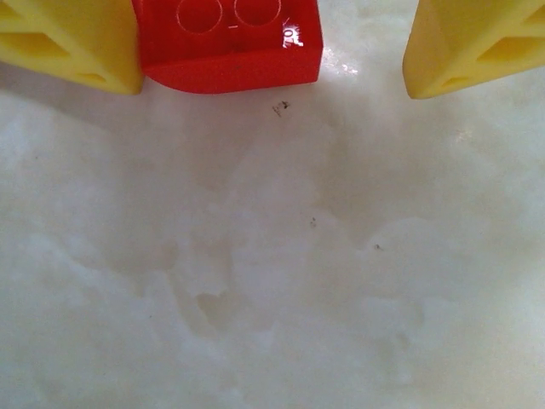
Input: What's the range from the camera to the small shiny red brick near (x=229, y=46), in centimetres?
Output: 8.3 cm from the camera.
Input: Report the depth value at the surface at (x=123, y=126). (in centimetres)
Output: Estimated at 11.0 cm.
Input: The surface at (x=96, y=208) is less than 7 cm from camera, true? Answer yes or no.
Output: no
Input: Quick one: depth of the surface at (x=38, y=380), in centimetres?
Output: Somewhere near 10.2 cm.
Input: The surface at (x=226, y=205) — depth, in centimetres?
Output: 10.6 cm from the camera.
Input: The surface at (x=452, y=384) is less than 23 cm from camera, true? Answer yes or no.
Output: yes
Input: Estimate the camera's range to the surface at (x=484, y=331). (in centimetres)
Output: Close to 9.9 cm.
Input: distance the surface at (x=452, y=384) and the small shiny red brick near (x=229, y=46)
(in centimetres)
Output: Looks like 11.3 cm.
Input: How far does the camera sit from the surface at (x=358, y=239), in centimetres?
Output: Estimated at 10.3 cm.
